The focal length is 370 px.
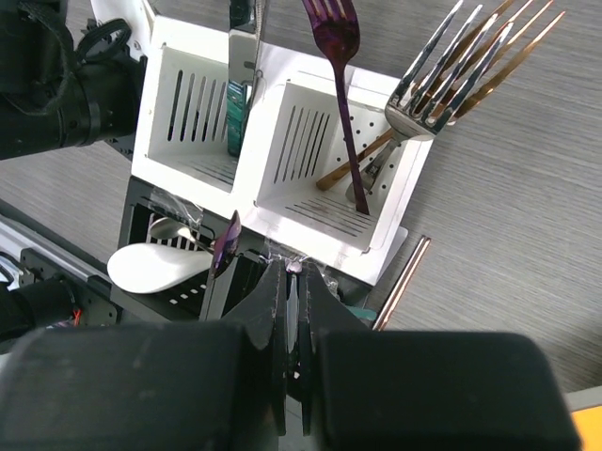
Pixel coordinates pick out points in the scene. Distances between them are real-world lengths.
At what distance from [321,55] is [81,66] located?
18.6cm

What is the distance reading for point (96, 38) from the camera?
0.25 metres

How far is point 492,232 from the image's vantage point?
0.29 m

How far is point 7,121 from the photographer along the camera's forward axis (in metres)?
0.20

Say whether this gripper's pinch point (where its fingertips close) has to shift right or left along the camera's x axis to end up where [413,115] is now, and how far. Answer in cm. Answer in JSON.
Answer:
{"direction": "right", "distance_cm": 5.1}

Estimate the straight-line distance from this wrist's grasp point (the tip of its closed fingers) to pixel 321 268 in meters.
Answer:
0.07

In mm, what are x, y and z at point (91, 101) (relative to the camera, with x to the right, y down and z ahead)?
(-137, -80, 237)

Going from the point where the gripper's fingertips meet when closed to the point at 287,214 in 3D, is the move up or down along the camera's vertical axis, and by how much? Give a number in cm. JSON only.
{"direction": "up", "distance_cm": 2.4}

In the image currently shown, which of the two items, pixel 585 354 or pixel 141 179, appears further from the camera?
pixel 585 354

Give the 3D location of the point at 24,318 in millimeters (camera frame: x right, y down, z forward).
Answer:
(-334, 113, 438)

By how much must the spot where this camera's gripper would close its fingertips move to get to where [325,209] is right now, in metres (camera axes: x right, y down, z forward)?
(0.019, -0.029, 0.108)

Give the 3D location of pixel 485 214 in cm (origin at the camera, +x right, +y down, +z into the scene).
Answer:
(14.6, -0.8, 29.2)

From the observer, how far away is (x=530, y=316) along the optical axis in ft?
0.96

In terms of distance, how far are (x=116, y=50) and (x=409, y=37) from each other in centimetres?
22.0

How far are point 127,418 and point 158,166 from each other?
0.24m

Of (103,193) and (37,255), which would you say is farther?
(37,255)

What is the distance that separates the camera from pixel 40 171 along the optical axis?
1.648 ft

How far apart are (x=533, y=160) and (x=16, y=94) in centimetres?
33.5

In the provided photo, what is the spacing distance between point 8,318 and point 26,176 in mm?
208

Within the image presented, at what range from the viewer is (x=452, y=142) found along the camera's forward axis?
0.29 meters

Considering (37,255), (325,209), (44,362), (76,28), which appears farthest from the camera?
(37,255)

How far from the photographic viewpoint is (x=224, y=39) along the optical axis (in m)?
0.21

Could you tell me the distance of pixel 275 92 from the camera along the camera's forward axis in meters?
0.21

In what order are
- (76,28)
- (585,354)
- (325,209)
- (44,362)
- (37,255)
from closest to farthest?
1. (44,362)
2. (325,209)
3. (585,354)
4. (76,28)
5. (37,255)

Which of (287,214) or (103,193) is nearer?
(287,214)

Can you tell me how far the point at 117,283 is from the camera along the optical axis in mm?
279

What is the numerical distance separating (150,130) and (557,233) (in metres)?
0.30
